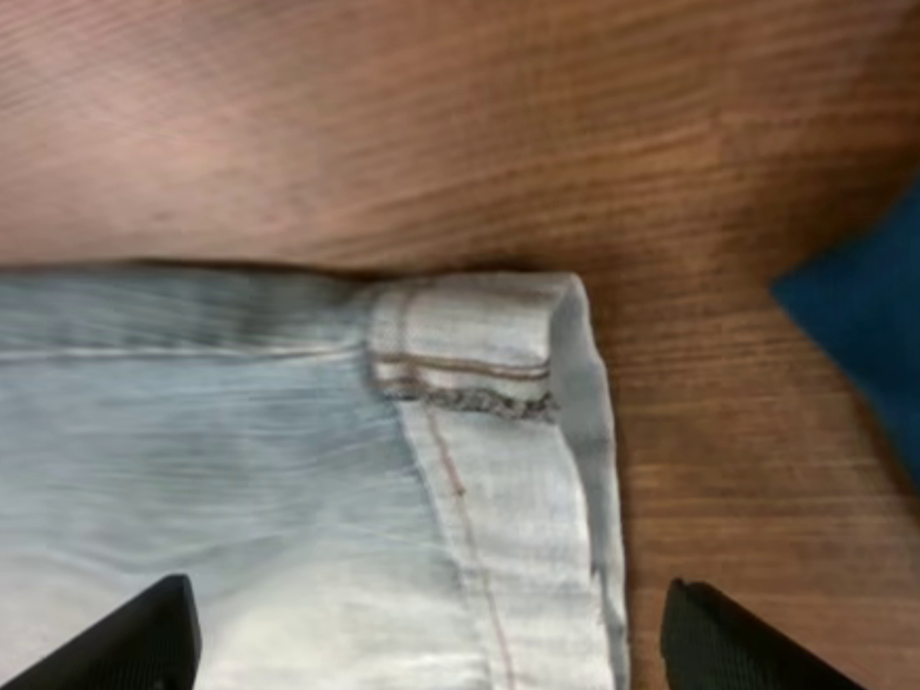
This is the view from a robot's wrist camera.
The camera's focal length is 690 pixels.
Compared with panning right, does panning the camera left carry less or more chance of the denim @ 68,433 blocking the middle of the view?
More
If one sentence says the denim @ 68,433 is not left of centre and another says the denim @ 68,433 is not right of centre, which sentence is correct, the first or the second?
The second
